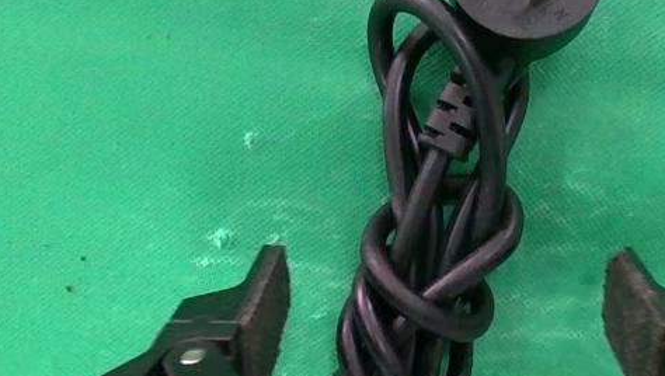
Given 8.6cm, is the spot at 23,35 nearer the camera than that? no
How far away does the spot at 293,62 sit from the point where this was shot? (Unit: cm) ~17.8cm
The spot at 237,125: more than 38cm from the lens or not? no
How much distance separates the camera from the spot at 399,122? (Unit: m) ~0.151m
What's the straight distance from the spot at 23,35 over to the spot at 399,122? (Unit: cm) ~11.5cm
